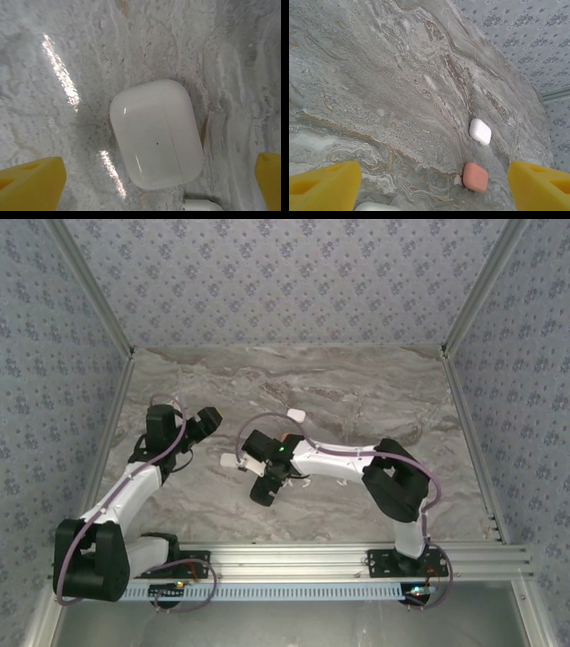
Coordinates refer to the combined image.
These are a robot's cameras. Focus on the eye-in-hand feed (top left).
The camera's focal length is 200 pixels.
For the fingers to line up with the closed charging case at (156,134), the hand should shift 0.2 cm left.
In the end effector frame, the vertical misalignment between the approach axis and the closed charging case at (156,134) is 0.5 cm up.
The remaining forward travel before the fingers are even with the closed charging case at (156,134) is 1.6 cm.
